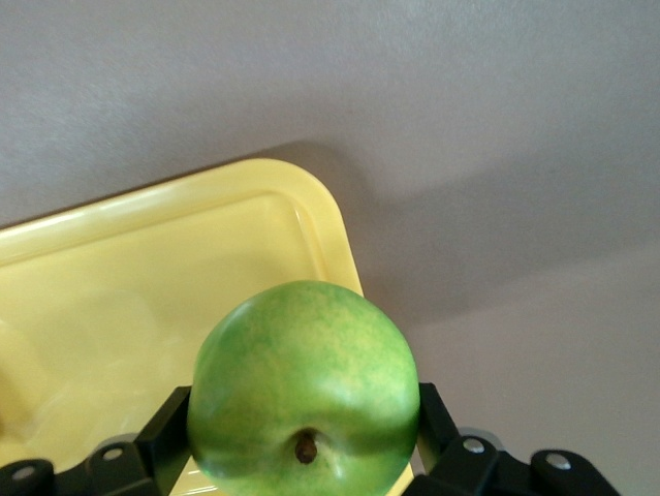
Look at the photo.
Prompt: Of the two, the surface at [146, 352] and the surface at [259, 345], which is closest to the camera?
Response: It's the surface at [259, 345].

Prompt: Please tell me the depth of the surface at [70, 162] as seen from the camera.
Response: That's 0.207 metres.

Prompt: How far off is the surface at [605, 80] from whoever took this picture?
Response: Roughly 0.188 metres from the viewpoint.

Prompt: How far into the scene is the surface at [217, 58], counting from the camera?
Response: Roughly 0.186 metres.

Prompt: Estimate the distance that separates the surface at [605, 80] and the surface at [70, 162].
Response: The distance is about 0.269 metres.

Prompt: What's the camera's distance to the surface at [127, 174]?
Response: Roughly 0.209 metres.

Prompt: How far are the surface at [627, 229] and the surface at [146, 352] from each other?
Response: My estimate is 0.296 metres.

